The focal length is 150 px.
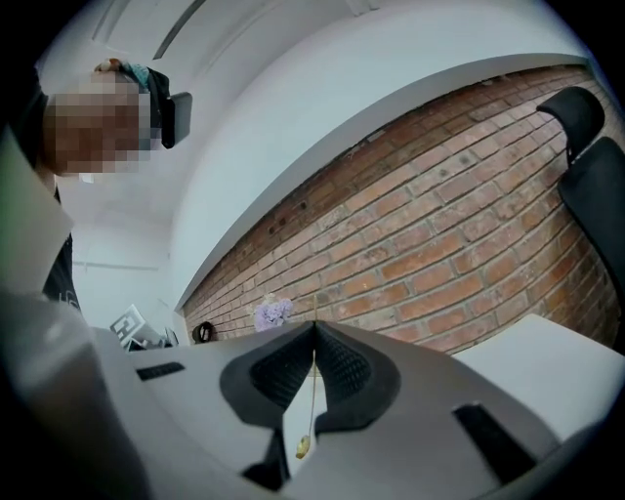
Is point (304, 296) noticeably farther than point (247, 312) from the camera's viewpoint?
No

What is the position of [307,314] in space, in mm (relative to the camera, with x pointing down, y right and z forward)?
(237, -26, 512)

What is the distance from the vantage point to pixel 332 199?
0.500m

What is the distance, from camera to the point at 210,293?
1041mm

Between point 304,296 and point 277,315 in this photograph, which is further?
point 304,296

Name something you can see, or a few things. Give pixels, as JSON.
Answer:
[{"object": "spoon", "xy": [303, 447]}]

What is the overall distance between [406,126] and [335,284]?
1.941ft

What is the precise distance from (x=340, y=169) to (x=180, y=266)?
1.785m

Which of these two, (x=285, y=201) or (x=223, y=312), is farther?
(x=223, y=312)

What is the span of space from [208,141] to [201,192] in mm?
880

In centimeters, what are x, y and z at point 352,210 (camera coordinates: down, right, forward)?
(-12.8, 12.1, 45.6)

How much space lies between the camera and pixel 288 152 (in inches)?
17.36

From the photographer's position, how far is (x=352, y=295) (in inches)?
16.94

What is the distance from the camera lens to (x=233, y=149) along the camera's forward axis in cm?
73.1

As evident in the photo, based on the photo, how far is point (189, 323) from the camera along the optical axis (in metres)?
1.514

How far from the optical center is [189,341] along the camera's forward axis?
1.567 m

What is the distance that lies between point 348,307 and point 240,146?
3.120 ft

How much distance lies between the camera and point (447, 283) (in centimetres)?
29.1
